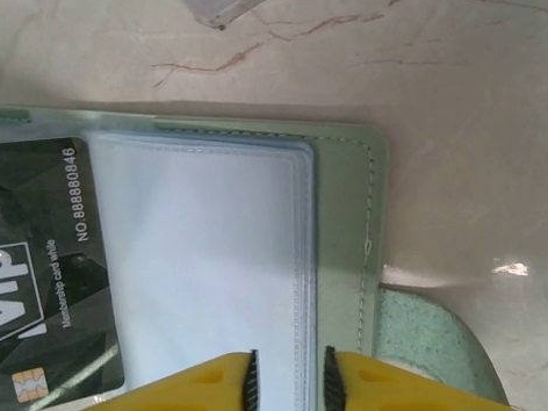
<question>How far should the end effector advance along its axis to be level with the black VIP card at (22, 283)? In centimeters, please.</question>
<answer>3.6 cm.</answer>
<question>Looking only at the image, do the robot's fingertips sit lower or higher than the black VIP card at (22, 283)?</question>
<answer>Lower.</answer>
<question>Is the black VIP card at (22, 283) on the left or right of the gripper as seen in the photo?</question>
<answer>Left.</answer>
